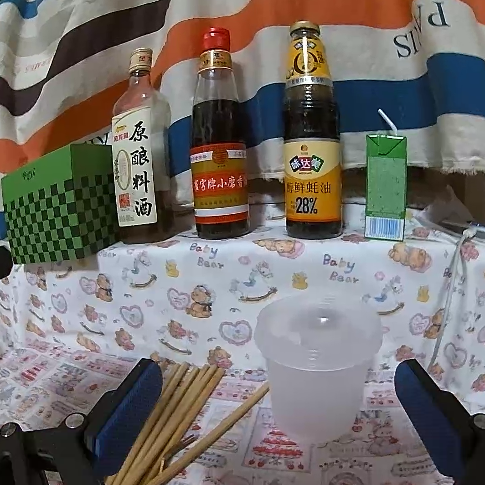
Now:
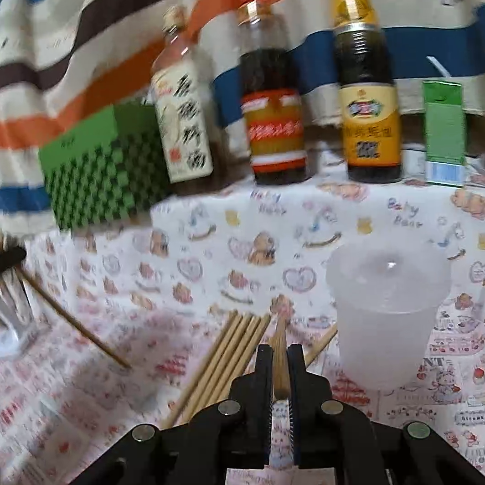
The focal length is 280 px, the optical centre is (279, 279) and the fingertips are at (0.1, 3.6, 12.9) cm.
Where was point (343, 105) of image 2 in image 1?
[286, 160]
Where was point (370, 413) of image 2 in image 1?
[302, 466]
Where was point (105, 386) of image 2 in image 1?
[47, 423]
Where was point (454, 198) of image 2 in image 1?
[393, 252]
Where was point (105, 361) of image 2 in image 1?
[49, 398]
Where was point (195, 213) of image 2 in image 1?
[138, 261]
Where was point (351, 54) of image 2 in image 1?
[298, 108]
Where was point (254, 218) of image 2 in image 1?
[192, 270]
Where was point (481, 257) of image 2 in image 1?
[421, 309]
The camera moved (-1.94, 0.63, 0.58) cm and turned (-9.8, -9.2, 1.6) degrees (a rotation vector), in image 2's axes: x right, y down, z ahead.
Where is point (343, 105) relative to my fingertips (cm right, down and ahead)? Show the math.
In image 1: (286, 160)
Lens distortion: too large to triangulate
Depth ≈ 22.8 cm
Right of the camera ≈ 6.3 cm
Down from the camera ≈ -16.9 cm
From the fingertips = (right, down, depth) − fingertips = (6.3, -16.9, 22.8) − (0.1, 3.6, 12.9) = (6.2, -20.5, 9.9) cm
Would closing now pinch that exact spot? no
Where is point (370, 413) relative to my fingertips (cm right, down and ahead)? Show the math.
In image 1: (302, 466)
Lens distortion: too large to triangulate
Depth ≈ 19.4 cm
Right of the camera ≈ 7.2 cm
Down from the camera ≈ 10.5 cm
From the fingertips = (right, down, depth) − fingertips = (7.2, 10.5, 19.4) − (0.1, 3.6, 12.9) = (7.1, 6.9, 6.5) cm
Would closing now pinch that exact spot? no
